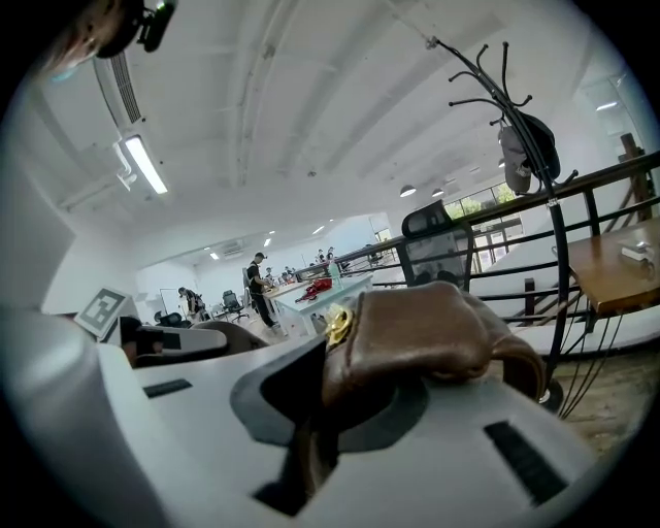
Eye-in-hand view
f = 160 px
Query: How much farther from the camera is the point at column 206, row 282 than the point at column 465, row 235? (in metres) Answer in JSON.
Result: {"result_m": 4.3}
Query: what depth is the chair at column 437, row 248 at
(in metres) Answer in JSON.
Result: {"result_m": 0.8}
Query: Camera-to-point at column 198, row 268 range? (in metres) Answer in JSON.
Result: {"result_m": 4.9}
